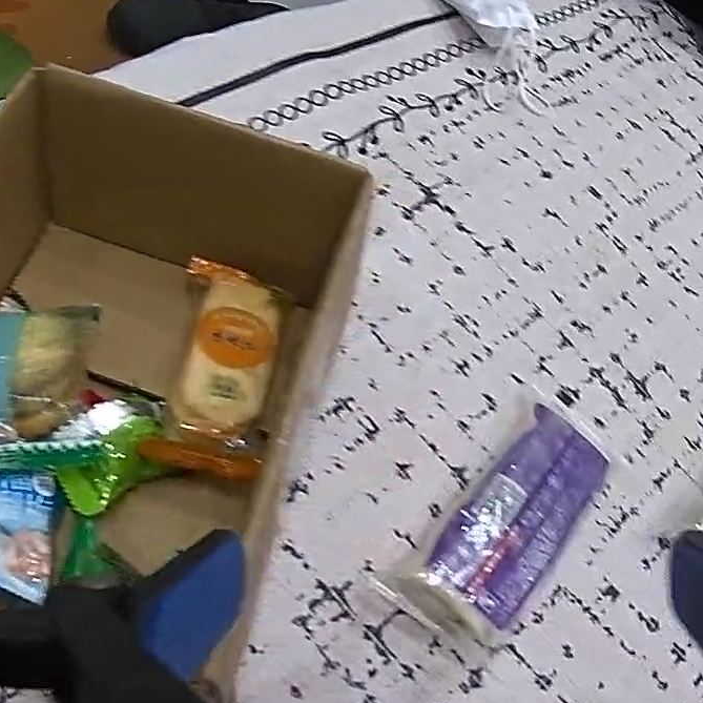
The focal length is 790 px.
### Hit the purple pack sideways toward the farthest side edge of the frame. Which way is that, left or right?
Left.

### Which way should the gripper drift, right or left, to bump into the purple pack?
Right.

